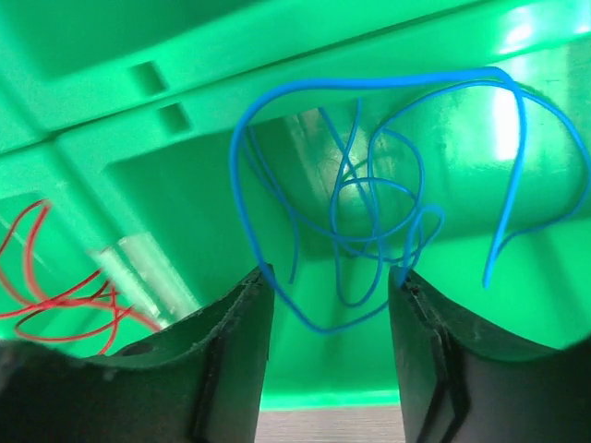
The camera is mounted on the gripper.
Aligning the TCP with the green bin near column 184, row 83 requires a shift to the left.
